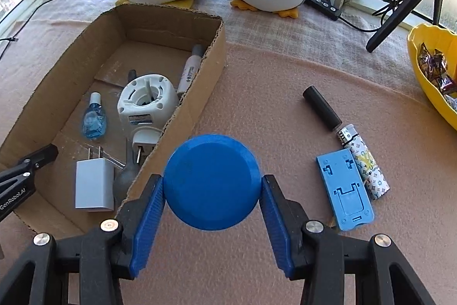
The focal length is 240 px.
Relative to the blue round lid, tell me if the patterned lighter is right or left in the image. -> Right
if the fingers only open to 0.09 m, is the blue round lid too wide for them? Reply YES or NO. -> NO
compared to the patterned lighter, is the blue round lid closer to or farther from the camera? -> Closer
